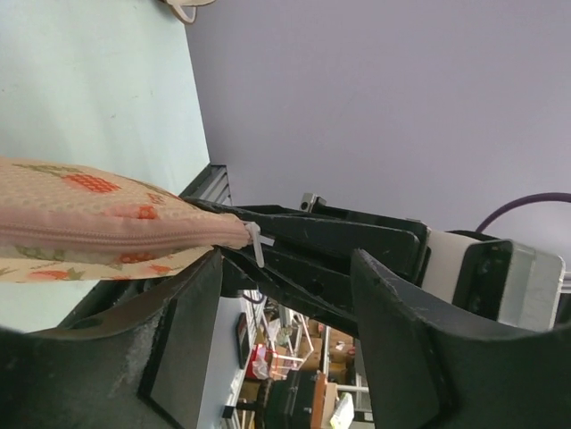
distance from camera to the spot at x=326, y=315?

218 mm

Could you work out the distance between the spot at x=201, y=76 and the spot at x=90, y=226?

659 mm

Say how far the spot at x=518, y=127 is from the spot at x=163, y=315.

785 mm

